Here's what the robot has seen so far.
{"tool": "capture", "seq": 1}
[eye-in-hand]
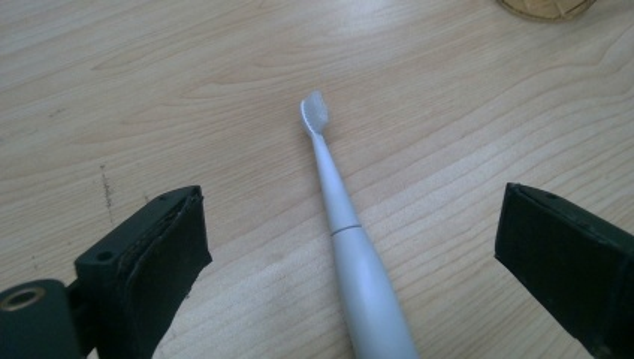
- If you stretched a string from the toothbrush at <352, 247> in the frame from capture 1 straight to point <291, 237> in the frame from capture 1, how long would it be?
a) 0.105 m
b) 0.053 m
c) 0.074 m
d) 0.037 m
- d
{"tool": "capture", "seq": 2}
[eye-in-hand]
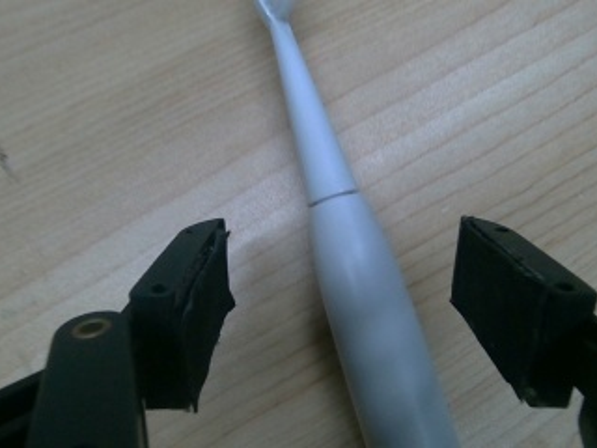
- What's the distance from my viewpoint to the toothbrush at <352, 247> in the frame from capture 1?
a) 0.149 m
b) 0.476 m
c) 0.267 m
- a
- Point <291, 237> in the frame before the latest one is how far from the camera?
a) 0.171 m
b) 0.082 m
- a
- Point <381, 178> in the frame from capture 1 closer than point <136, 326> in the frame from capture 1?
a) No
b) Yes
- a
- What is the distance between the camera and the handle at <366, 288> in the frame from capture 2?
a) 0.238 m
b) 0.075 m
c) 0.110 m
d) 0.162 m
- c
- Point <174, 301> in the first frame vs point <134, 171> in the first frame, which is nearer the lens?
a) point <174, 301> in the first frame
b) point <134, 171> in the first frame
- a
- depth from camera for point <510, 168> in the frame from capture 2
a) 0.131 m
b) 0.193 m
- a
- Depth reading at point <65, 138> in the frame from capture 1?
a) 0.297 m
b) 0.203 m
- b
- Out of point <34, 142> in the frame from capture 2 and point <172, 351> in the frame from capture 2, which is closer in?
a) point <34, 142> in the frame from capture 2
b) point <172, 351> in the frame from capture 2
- b
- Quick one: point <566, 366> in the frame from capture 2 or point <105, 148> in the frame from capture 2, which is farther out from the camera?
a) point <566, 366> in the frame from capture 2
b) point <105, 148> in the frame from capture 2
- b
